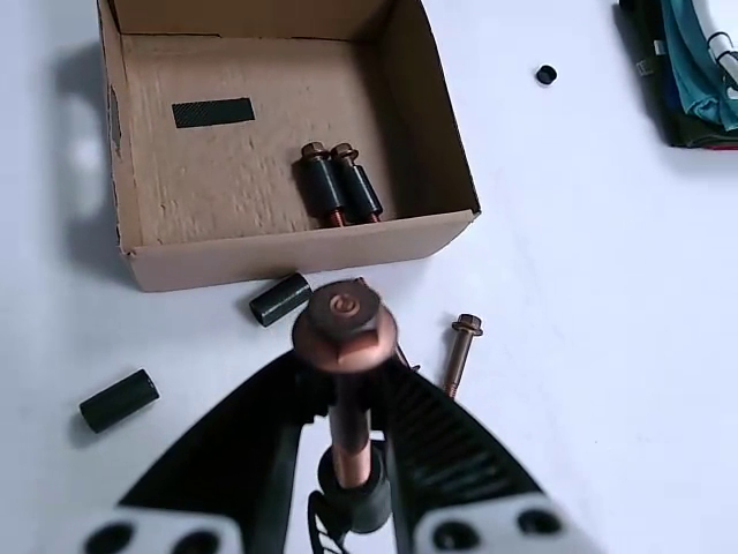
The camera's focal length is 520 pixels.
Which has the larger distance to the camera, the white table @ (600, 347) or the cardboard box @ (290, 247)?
white table
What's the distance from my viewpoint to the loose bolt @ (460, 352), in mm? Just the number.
324
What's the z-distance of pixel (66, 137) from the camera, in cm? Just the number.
31.1
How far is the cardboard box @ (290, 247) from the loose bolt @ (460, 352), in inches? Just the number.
5.0
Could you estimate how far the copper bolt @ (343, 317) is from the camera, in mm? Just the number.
111
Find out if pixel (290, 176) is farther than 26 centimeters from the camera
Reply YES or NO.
YES
